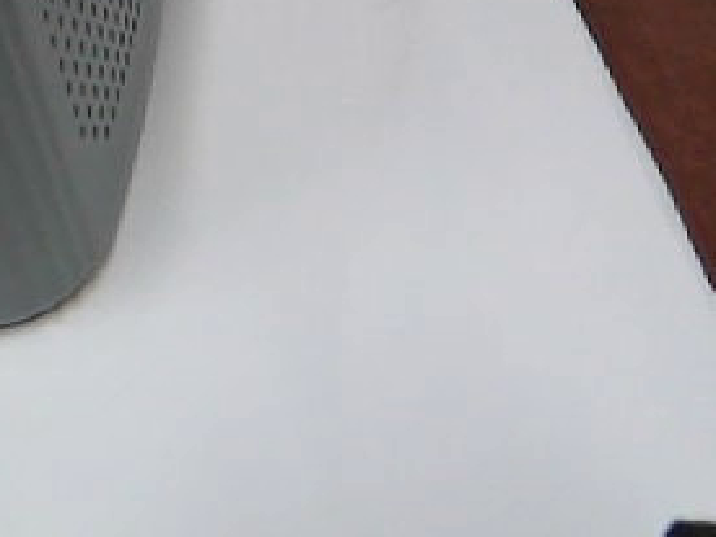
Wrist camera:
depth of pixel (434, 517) 40.3 centimeters.
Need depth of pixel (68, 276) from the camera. 44.9 centimeters.
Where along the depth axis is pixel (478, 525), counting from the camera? 40.1 centimeters.
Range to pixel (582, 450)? 41.5 centimeters.
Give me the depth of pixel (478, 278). 46.2 centimeters.
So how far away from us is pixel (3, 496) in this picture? 42.1 centimeters.
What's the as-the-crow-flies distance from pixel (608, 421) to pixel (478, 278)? 7.2 centimeters.
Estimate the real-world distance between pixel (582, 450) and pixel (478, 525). 4.3 centimeters.
